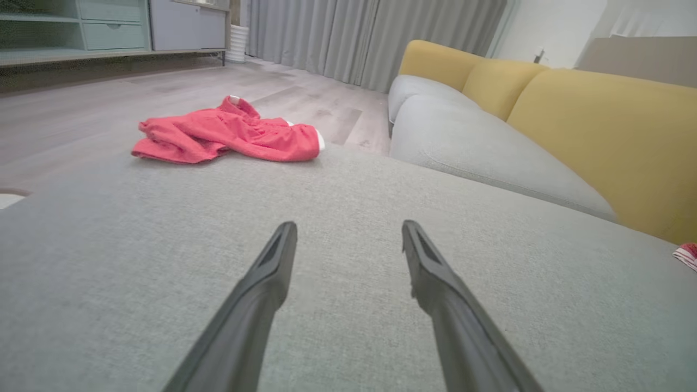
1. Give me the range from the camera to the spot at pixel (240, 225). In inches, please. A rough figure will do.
Close to 9 inches.
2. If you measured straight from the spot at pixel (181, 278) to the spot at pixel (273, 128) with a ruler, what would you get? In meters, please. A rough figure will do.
It's about 0.27 meters.
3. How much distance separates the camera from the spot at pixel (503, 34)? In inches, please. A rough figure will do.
108 inches from the camera.
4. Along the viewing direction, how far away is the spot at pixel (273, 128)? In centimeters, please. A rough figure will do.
The camera is 40 centimeters from the spot at pixel (273, 128).
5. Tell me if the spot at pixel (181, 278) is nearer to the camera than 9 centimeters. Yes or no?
no
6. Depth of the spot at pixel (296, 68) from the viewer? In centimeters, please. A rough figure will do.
That's 353 centimeters.
